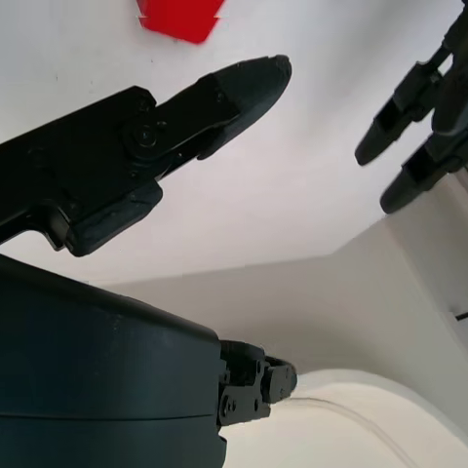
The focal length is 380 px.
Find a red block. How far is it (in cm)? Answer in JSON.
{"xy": [187, 19], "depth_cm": 23.9}
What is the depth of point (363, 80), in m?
0.416
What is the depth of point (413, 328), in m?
0.928
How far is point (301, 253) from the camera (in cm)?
90.4
